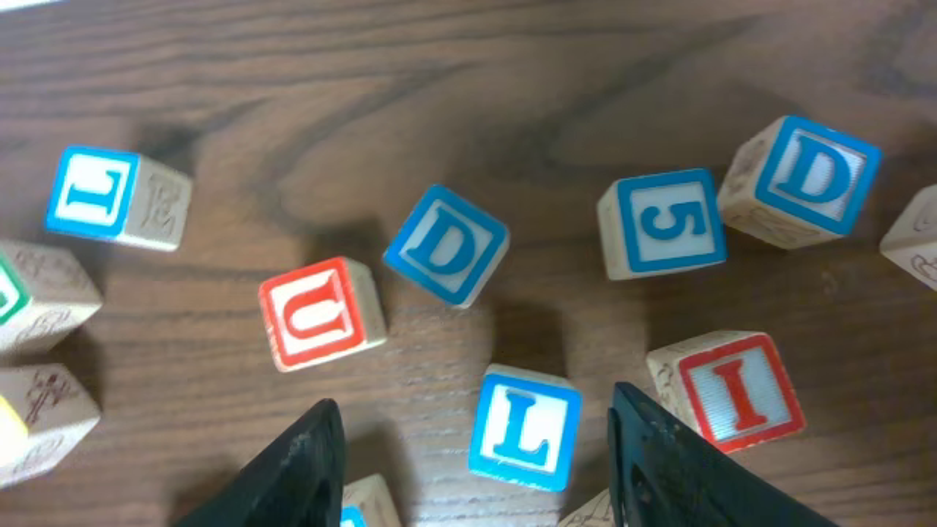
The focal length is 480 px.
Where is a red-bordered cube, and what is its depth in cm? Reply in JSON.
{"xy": [324, 319], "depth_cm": 15.2}
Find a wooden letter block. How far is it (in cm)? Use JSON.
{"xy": [718, 372], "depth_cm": 14.0}
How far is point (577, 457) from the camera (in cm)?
16.8
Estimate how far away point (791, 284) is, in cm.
17.0
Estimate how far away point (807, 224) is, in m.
0.144
